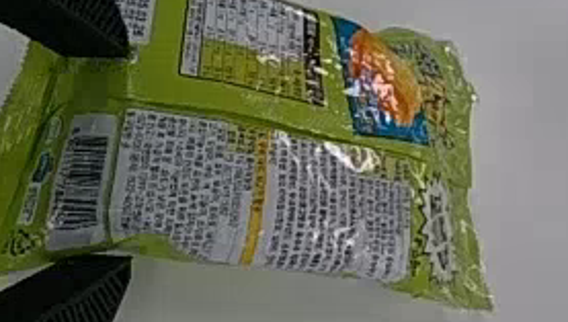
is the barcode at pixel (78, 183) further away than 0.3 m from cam No
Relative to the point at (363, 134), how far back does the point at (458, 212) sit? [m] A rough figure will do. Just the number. 0.03
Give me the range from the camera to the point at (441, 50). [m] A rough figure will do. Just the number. 0.27
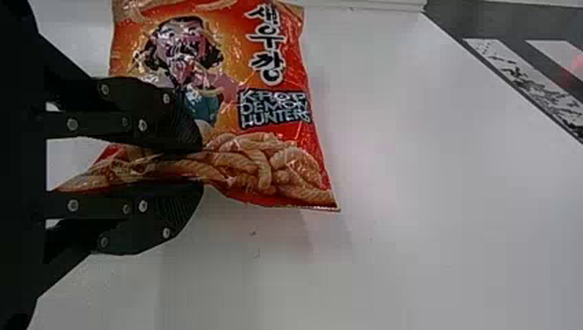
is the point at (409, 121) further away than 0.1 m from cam Yes
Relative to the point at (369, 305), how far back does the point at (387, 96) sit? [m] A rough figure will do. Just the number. 0.15
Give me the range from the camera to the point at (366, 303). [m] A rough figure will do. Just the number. 0.18
